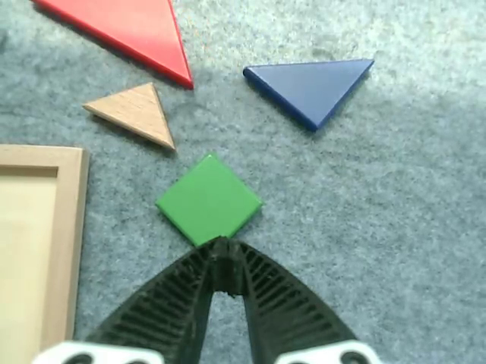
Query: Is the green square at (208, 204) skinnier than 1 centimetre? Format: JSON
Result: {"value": false}
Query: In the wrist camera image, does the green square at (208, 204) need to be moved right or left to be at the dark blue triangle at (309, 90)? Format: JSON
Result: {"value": "right"}
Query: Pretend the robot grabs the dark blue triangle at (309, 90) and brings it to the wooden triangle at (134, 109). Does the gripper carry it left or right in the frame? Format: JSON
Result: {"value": "left"}
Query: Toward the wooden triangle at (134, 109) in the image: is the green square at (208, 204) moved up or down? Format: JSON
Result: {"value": "up"}
